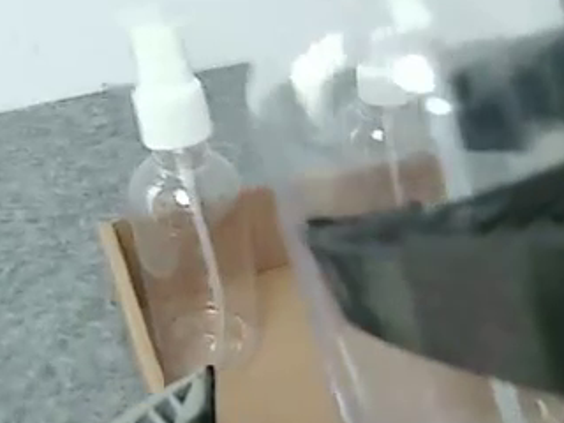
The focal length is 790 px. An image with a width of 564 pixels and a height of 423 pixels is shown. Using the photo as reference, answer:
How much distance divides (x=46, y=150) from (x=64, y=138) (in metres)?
0.013

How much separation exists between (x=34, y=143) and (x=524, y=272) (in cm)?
41.2

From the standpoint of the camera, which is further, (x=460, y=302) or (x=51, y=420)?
(x=51, y=420)

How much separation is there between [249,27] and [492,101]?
0.467m

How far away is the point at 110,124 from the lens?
455 millimetres

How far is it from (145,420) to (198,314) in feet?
0.664

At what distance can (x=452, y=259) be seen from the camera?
0.238ft

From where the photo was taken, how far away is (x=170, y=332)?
1.025ft

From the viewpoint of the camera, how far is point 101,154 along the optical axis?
436mm

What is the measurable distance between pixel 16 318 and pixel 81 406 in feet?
0.193

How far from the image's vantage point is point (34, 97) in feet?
1.761

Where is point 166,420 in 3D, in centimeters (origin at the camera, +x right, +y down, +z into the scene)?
(-1.6, 2.9, 11.1)

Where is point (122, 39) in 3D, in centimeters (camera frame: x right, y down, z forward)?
(-10.5, -11.3, 53.7)

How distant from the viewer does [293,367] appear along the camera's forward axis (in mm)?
316

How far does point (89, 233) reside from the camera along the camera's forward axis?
38.3 cm

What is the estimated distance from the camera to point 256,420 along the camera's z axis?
0.297 metres

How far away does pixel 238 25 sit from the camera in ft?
1.843

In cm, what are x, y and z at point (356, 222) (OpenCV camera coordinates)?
(0.9, 0.1, 9.2)

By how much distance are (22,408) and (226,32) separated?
1.109 ft
